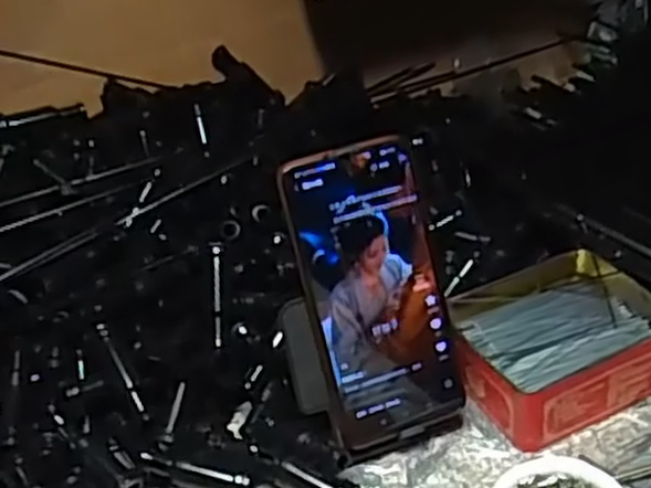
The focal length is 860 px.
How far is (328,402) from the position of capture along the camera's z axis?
49.1 cm

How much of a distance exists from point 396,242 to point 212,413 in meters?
0.157

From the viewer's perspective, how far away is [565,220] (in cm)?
55.8

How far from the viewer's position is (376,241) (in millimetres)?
481

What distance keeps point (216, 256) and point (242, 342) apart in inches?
2.24

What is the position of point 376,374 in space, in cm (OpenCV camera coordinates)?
(3.0, 7.6, 49.1)

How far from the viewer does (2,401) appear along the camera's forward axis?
54.0 cm

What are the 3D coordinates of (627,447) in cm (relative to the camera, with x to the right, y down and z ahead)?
(17.7, 11.9, 49.1)

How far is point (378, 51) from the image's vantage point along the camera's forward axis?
740 millimetres

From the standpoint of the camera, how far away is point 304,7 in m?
0.709

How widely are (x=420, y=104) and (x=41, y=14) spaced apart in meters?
0.313

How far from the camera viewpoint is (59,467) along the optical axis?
1.660 ft

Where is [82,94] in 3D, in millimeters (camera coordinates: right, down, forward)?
(-181, -111, 667)

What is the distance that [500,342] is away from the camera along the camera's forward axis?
1.768 ft

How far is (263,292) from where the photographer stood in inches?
22.58
